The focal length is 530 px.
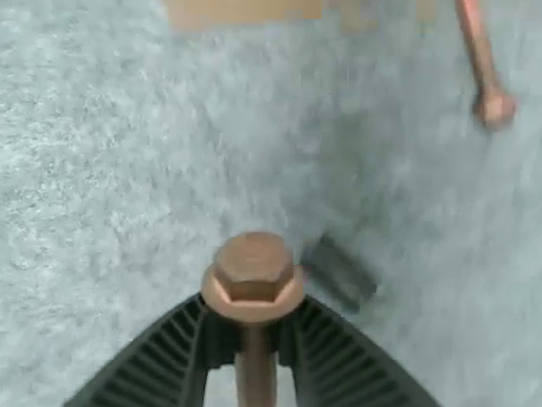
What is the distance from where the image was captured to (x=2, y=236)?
25.1cm

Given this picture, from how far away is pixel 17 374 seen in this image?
0.789 feet

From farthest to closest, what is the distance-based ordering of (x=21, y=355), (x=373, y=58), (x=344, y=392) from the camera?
(x=373, y=58) → (x=21, y=355) → (x=344, y=392)

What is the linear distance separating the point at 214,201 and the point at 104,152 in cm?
5.8

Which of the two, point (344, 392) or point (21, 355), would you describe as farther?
point (21, 355)

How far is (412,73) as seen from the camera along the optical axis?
265 mm

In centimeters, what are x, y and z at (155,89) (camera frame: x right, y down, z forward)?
(-5.6, -5.6, 26.4)

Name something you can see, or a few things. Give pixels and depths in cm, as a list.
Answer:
- copper-coloured bolt (251,338): 11.7 cm

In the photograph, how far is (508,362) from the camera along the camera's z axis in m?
0.24

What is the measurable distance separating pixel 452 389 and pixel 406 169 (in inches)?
4.10

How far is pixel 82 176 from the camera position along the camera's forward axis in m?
0.26

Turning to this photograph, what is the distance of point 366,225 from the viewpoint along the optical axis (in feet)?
0.83

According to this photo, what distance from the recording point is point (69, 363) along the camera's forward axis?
0.794ft

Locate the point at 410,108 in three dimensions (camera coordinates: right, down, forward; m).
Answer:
(0.069, -0.047, 0.262)

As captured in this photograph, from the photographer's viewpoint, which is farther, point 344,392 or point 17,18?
point 17,18

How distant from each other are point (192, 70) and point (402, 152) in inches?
4.37

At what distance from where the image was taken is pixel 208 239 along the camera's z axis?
25.2cm

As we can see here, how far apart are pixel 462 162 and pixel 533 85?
0.176 feet
